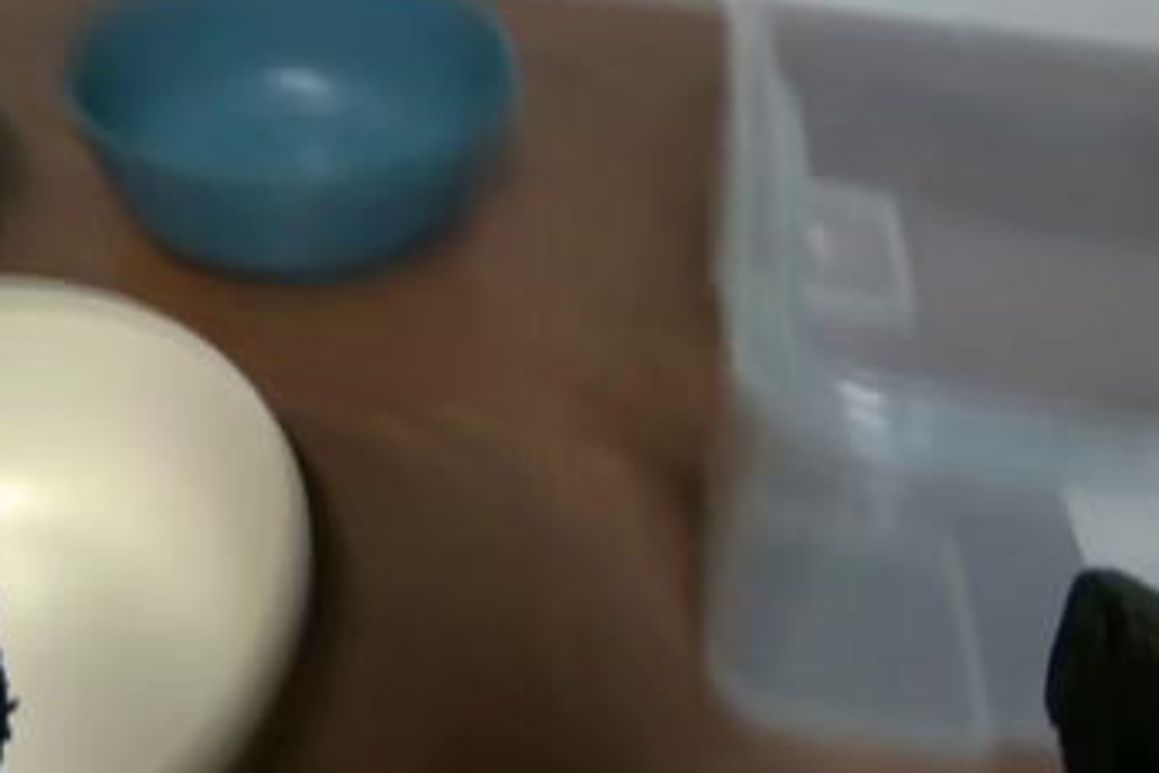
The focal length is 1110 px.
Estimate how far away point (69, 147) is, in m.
0.464
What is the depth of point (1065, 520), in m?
0.203
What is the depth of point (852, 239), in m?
0.448
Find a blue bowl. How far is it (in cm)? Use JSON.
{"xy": [289, 89], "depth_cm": 49.3}
